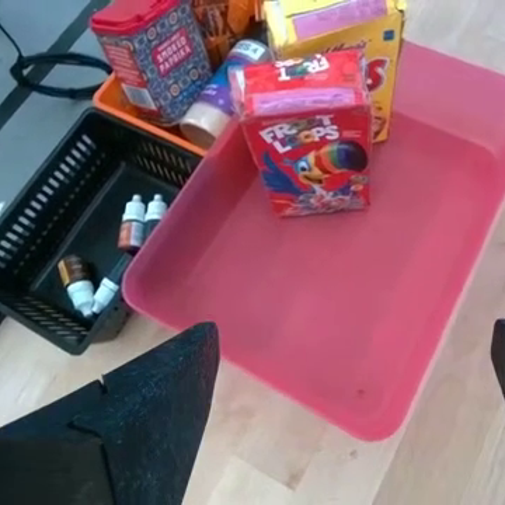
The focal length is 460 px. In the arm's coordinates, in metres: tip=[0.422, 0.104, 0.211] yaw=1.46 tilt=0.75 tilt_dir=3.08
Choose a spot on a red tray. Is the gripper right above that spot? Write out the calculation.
Red tray: pixel (420, 253)
Where the gripper would land: (339, 407)
Gap right in the picture ≈ 0.062 m
Gap up in the picture ≈ 0.110 m
Picture right, in the arm's axes = (cos(yaw), sin(yaw)) = (cos(1.46), sin(1.46)) = (0.111, 0.994)
Picture up, in the arm's axes = (-sin(yaw), cos(yaw)) = (-0.994, 0.111)
Move = gap right * picture right + gap up * picture up = 0.062 * (0.111, 0.994) + 0.110 * (-0.994, 0.111) = (-0.102, 0.074) m
Goal = tip + move = (0.422, 0.104) + (-0.102, 0.074) = (0.320, 0.178) m
Distance to move = sqrt((-0.102)^2 + 0.074^2) = 0.126 m
Lined up (within 0.02 m)? 0.126 >= 0.02, so no
